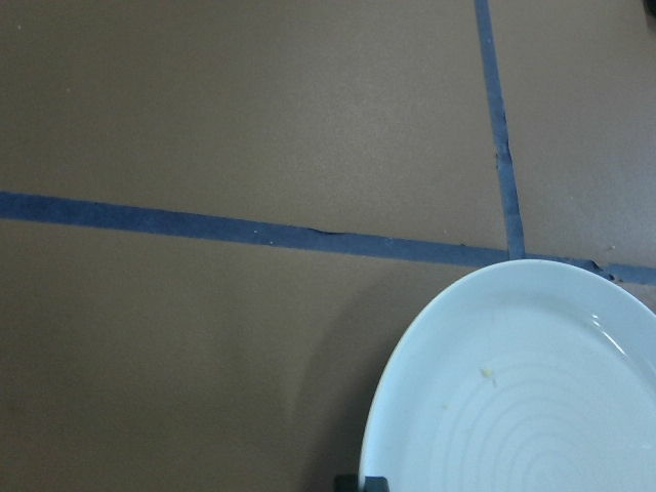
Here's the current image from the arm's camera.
depth reading for the spot at (462, 345): 7.6 inches
range to the spot at (320, 191): 8.1 inches
distance between the spot at (462, 345) and the spot at (74, 26): 8.0 inches
camera depth of the spot at (304, 448): 6.8 inches
